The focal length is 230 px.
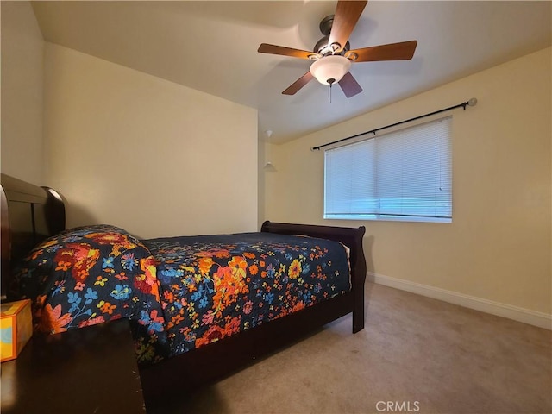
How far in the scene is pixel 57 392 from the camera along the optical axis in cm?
47

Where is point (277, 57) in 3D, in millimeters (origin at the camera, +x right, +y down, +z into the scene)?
(12, -1367, 2117)

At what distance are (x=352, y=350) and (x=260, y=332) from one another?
2.46 feet

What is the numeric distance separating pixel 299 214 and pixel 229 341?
10.8ft

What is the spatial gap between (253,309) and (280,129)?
3.32 metres

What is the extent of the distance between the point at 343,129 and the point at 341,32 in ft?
7.40

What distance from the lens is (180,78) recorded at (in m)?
2.49

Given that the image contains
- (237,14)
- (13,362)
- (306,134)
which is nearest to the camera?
(13,362)

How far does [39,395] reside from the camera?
46cm

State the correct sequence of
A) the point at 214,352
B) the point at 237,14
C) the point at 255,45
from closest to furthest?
1. the point at 214,352
2. the point at 237,14
3. the point at 255,45

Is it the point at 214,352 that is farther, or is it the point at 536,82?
the point at 536,82

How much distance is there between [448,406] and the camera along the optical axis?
1.17 meters

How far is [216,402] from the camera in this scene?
3.89ft

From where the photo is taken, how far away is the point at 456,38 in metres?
1.87

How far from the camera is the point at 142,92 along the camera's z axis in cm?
240

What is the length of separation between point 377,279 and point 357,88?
2.39 meters

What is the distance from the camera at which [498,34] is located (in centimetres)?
183

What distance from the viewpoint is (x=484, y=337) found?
1.77 metres

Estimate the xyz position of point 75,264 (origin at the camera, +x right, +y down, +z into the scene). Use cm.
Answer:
(-72, 20, 83)

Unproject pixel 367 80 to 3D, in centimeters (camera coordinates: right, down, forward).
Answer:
(98, -135, 248)

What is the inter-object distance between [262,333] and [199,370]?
0.37 meters

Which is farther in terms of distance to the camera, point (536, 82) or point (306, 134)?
point (306, 134)

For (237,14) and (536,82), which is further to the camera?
(536,82)
